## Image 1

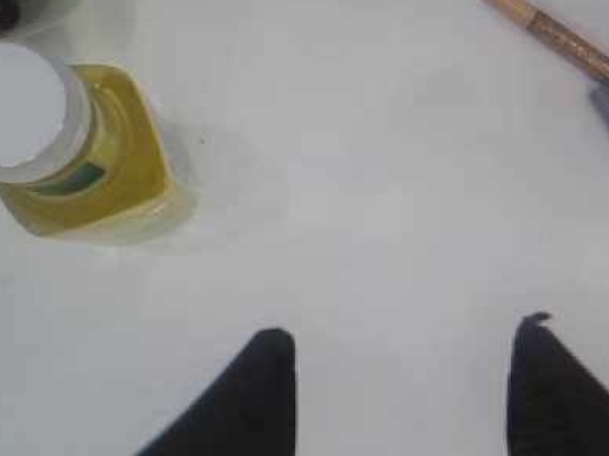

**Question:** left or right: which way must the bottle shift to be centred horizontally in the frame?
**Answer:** right

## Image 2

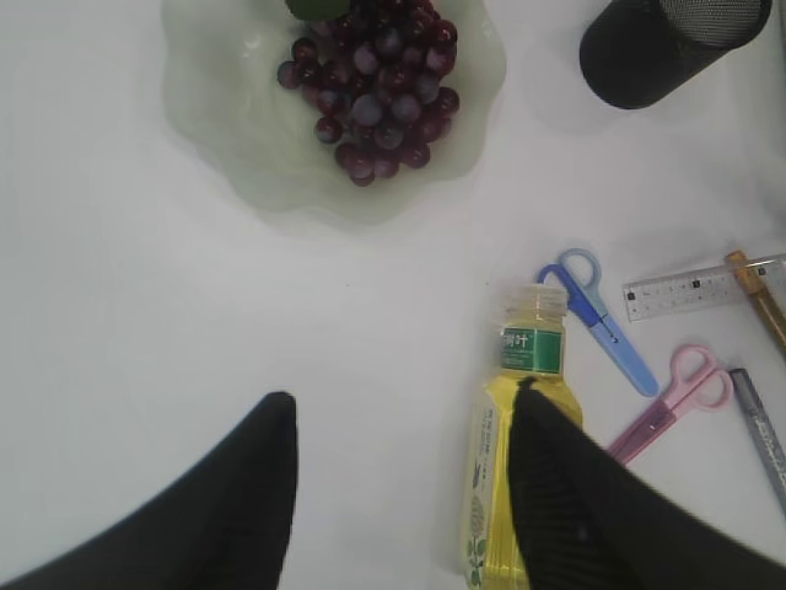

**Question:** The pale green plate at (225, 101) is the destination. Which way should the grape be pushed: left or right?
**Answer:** left

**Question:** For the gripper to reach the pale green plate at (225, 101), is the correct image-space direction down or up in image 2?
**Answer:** up

